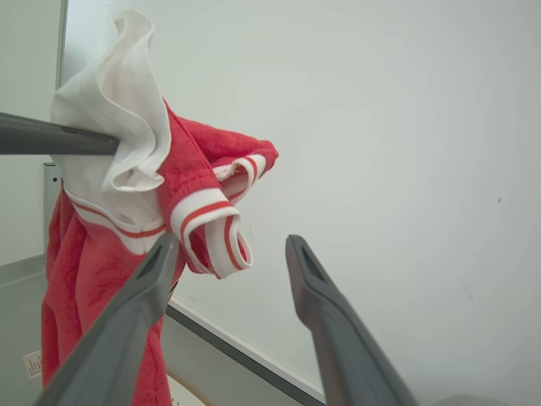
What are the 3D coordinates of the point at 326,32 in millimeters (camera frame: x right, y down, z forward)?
(102, -324, 555)

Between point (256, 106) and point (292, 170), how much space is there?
0.168 metres

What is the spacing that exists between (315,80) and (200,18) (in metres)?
0.334

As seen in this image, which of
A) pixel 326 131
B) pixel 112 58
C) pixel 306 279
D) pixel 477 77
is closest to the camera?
pixel 306 279

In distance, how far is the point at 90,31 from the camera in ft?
2.601

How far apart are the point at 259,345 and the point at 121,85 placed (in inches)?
28.76

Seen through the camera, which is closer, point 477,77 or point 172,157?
point 172,157

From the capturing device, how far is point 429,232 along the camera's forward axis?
0.526m

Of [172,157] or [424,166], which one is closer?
[172,157]

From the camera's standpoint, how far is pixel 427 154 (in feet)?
1.687

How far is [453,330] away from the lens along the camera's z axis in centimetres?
52.3

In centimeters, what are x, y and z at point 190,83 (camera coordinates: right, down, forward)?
(-20.6, -30.4, 69.8)

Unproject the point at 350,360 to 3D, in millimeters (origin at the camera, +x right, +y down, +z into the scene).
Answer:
(17, 34, 60)

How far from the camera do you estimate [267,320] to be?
27.02 inches

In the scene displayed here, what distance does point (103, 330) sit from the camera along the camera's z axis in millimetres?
60

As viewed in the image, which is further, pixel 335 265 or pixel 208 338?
pixel 208 338

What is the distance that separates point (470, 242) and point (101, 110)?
577 mm

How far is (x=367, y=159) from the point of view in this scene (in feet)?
1.820

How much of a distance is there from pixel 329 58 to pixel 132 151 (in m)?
0.527

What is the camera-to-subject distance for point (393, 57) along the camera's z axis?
51.7 cm

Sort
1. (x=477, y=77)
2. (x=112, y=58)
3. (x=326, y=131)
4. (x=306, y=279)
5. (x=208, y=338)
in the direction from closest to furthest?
(x=306, y=279) < (x=112, y=58) < (x=477, y=77) < (x=326, y=131) < (x=208, y=338)

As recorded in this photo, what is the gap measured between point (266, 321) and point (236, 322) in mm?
97

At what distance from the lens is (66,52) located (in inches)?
29.14
